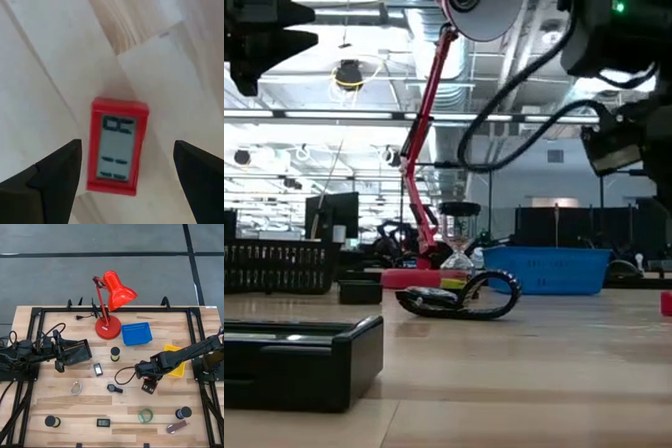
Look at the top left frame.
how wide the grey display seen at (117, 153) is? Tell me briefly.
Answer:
I'd put it at 0.021 m.
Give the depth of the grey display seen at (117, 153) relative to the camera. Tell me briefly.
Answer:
Looks like 0.131 m.
